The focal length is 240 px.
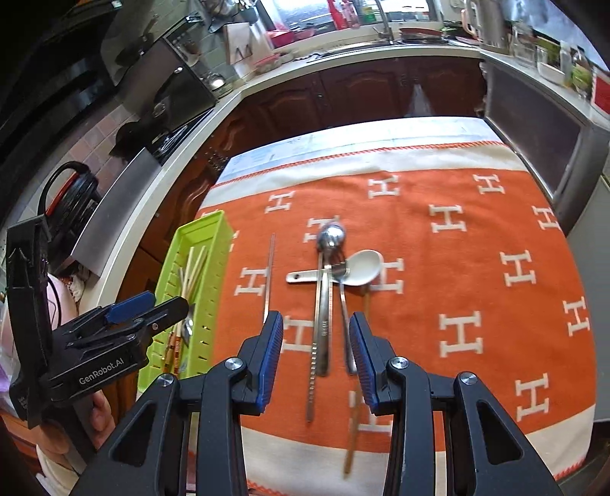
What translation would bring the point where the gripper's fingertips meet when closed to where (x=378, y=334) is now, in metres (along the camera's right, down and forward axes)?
(0.064, 0.038, 0.097)

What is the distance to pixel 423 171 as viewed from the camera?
324 mm

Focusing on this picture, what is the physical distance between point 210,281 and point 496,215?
1.338ft

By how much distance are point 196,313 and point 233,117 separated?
2.799 ft

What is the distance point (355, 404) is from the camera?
0.641 feet

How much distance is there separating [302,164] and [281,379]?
1.234ft

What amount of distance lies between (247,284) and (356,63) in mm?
943

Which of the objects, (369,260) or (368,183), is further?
(368,183)

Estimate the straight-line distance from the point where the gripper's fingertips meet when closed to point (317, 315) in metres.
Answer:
0.13

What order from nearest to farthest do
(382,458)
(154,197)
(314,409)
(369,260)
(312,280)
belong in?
1. (382,458)
2. (314,409)
3. (369,260)
4. (312,280)
5. (154,197)

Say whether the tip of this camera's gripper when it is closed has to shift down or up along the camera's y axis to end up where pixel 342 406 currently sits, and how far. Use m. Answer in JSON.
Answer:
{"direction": "down", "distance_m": 0.106}

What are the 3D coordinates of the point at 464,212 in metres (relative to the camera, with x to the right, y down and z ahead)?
(0.200, -0.067, 0.263)

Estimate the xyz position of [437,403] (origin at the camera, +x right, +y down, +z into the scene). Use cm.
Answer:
(4.4, 5.1, 6.5)

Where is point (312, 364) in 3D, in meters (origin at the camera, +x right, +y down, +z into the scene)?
(-0.004, 0.107, 0.230)

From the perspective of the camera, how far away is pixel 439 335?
0.667ft

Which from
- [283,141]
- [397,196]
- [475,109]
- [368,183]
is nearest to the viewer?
[397,196]

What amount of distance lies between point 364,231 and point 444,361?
18.8 centimetres

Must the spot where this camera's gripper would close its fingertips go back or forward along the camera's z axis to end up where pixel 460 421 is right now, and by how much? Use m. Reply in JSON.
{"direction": "back", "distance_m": 0.077}

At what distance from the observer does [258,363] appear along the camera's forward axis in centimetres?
7.7

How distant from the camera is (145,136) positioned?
58.5 cm

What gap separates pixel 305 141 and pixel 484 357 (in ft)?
1.74

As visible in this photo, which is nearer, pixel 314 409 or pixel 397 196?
pixel 314 409

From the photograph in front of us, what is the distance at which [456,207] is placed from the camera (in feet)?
0.88

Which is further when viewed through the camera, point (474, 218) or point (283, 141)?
point (283, 141)

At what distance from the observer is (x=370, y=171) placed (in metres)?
0.36

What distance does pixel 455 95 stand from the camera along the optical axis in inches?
27.27

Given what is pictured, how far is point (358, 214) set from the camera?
0.32 meters
